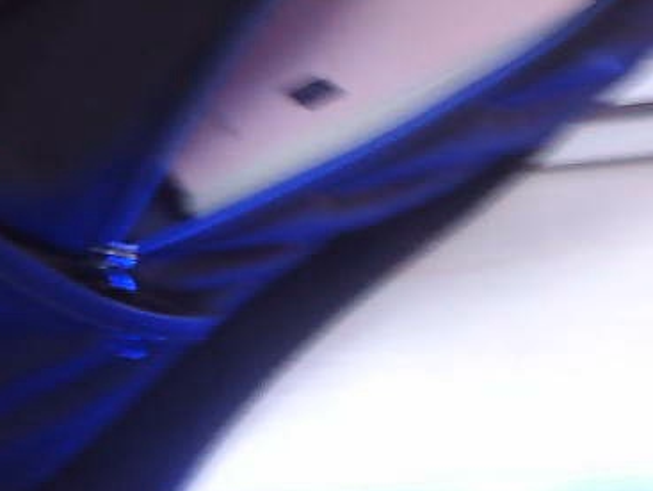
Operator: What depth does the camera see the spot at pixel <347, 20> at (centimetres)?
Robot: That's 30.6 centimetres.
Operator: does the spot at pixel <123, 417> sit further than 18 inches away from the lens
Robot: no
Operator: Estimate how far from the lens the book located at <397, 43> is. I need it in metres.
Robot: I'd say 0.290 metres.
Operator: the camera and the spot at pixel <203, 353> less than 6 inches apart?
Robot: no
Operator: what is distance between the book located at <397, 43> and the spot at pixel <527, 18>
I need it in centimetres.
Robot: Somewhere around 4.5 centimetres.
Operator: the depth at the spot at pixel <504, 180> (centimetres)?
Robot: The spot at pixel <504, 180> sits about 29.5 centimetres away.
